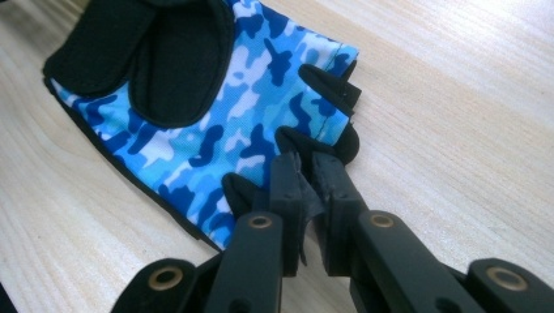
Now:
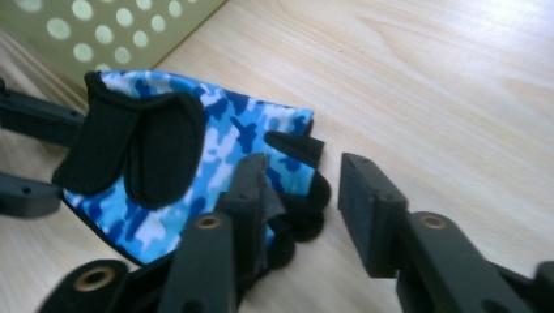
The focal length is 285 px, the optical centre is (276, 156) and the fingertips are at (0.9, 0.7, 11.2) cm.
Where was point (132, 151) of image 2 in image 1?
[141, 56]
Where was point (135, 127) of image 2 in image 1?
[149, 26]
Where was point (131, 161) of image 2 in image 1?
[139, 66]
